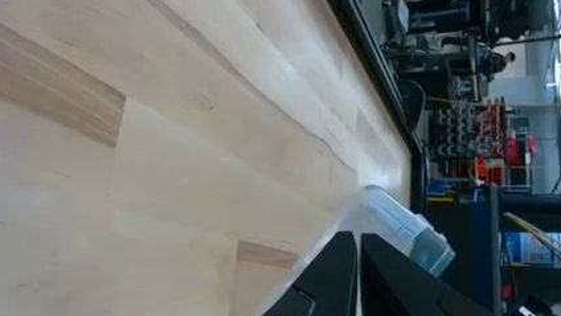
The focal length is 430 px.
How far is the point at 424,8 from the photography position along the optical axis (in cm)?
274.3

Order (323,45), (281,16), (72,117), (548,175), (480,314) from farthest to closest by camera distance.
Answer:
(548,175), (323,45), (281,16), (72,117), (480,314)

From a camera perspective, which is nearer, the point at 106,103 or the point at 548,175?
the point at 106,103

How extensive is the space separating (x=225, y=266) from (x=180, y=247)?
3.7cm

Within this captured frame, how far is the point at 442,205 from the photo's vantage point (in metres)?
1.052

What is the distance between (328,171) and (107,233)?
8.94 inches

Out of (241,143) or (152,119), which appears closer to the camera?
(152,119)

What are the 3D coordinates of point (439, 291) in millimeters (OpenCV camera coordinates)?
(27, 23, 69)

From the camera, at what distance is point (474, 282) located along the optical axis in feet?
2.924

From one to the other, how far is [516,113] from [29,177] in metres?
3.739

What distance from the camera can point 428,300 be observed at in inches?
2.60

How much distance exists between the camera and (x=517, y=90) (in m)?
3.316

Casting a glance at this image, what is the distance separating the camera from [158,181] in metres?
0.184

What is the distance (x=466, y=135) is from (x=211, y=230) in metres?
3.465

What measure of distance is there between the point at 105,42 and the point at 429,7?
290.1cm

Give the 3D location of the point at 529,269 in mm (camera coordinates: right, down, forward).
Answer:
(722, 321, 1163)

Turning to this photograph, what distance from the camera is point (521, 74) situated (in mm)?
3322

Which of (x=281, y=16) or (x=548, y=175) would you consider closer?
(x=281, y=16)

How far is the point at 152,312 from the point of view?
176 millimetres

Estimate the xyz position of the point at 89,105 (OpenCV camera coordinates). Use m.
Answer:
(-0.066, -0.018, 0.156)

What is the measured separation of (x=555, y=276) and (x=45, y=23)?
4.515 feet

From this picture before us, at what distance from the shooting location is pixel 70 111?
150 mm

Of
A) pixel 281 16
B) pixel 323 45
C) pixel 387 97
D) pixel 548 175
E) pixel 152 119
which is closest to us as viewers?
pixel 152 119
